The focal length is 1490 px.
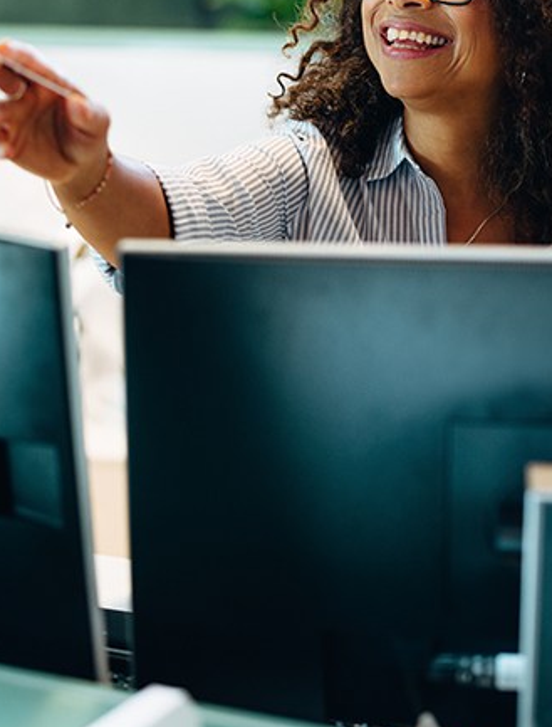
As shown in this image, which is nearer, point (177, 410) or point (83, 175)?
point (177, 410)

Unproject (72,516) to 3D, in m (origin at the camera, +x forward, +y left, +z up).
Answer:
(1.09, 0.15, -0.11)

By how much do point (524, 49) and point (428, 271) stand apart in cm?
101

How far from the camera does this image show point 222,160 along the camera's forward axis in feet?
6.29

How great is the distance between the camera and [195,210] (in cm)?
180

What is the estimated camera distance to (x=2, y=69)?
1.37m

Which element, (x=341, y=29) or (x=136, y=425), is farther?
(x=341, y=29)

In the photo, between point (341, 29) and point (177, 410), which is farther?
point (341, 29)

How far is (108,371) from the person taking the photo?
10.6 ft

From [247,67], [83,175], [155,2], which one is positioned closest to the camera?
[83,175]

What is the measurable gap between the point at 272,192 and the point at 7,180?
1638 mm

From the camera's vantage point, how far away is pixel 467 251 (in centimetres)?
102

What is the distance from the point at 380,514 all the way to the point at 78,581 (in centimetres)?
23

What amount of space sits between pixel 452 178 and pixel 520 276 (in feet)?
3.30

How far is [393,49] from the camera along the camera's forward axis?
1.88 meters

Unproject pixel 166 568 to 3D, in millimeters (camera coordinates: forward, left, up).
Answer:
(1113, 81, -153)

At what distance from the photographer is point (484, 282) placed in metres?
1.01

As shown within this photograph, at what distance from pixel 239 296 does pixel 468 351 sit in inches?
6.5

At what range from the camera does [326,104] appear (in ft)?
6.73

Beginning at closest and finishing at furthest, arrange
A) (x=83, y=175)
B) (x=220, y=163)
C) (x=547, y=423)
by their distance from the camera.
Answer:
(x=547, y=423) < (x=83, y=175) < (x=220, y=163)

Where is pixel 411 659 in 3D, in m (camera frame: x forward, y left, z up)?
(1.10, -0.10, -0.22)

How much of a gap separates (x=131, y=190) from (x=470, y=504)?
29.7 inches

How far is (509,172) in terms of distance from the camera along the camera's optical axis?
1.98 m
